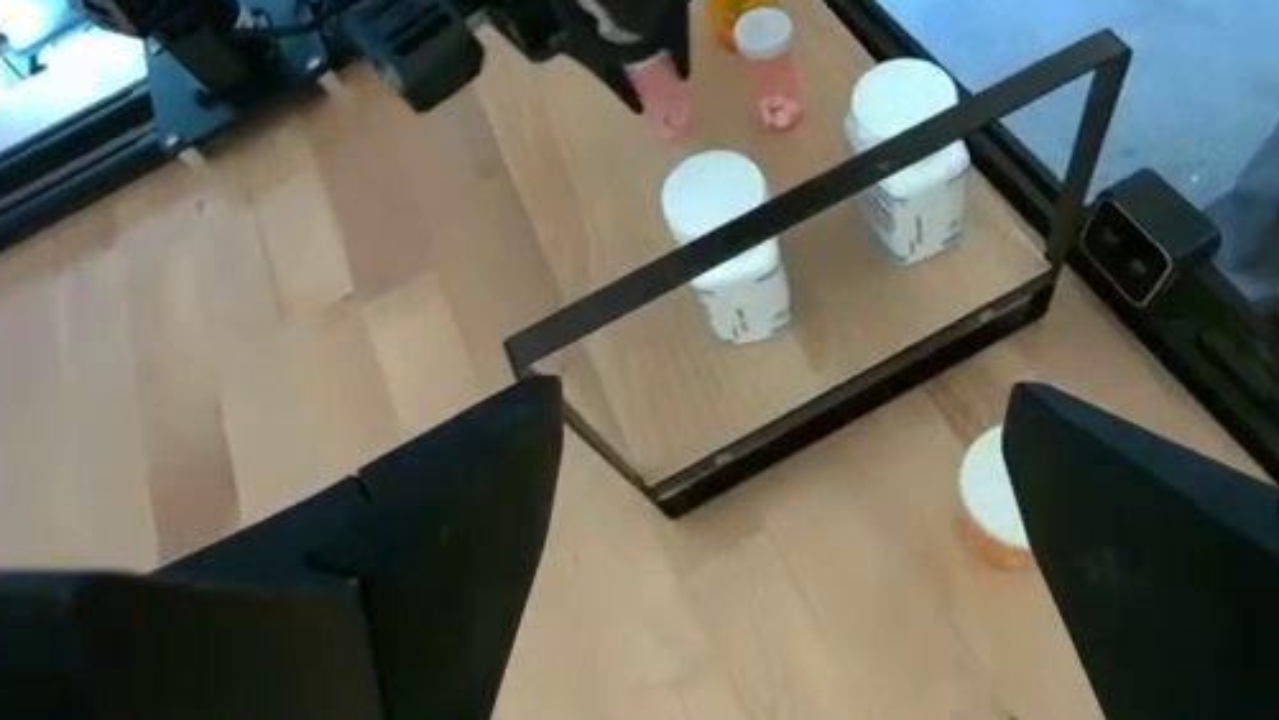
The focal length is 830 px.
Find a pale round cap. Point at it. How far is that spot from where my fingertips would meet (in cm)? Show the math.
Where the fingertips would meet: at (788, 423), depth ≈ 11.0 cm
Pale round cap: at (713, 192), depth ≈ 30.7 cm
Forward = object depth - fingertip depth = 30.7 - 11.0 = 19.7 cm
Right of the fingertips ≈ -1.0 cm
Down from the fingertips ≈ -5.1 cm
Total distance = √(forward² + right² + down²) = √(19.7² + (-1.0)² + (-5.1)²) = 20.4 cm
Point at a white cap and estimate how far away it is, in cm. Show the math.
Position in the image: (905, 93)
Edge pixels: (854, 116), (943, 71)
Size in pixels = √((943 - 854)² + (116 - 71)²) = 100 px
True size ≈ 3.7 cm
Depth = focal length · true size / size in pixels = 830 · 3.7 / 100 = 30.7 cm
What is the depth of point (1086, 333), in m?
0.39
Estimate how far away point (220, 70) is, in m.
0.55
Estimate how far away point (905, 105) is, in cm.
30.8
